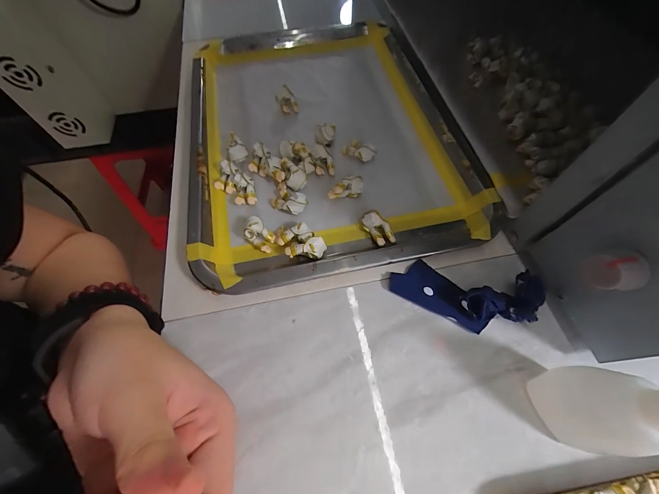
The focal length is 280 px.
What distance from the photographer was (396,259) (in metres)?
0.217

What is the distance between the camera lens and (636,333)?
15.9cm

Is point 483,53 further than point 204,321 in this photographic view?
Yes

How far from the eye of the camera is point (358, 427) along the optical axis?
184 mm

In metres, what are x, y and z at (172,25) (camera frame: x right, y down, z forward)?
(-0.249, -0.352, 0.450)

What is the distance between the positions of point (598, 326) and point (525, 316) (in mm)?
39

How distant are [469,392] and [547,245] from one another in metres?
0.120

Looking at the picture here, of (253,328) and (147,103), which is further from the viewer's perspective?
(147,103)

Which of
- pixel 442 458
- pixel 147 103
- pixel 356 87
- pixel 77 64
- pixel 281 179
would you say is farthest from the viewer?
pixel 147 103

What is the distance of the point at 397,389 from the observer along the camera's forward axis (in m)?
0.192

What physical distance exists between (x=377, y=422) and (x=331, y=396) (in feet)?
0.111

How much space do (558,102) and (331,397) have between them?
0.331m

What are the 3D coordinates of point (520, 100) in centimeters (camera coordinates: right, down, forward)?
(19.0, -14.6, 28.2)

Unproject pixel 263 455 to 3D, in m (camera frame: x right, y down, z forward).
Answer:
(-0.041, 0.130, 0.177)

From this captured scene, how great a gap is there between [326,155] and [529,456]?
268 millimetres

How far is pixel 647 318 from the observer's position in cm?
15.3

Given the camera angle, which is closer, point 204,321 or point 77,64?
point 204,321

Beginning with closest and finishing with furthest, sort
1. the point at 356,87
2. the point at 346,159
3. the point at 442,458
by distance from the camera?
the point at 442,458 < the point at 346,159 < the point at 356,87

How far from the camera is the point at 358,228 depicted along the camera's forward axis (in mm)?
250

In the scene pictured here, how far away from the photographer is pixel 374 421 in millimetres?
184

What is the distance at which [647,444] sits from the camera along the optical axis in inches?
5.12

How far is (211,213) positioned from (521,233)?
0.261m

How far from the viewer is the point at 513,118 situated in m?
0.271
